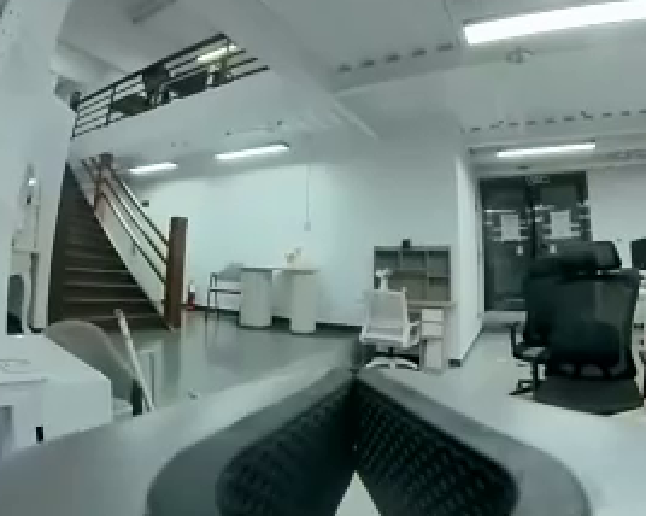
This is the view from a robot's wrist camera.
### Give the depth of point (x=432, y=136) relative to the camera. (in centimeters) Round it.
390 centimeters

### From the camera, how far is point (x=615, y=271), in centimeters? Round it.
169 centimeters

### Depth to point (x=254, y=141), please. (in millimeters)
4721 millimeters

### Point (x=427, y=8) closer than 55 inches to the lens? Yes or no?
no

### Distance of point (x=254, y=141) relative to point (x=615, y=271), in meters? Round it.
4.32 meters

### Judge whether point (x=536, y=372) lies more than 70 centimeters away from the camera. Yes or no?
yes

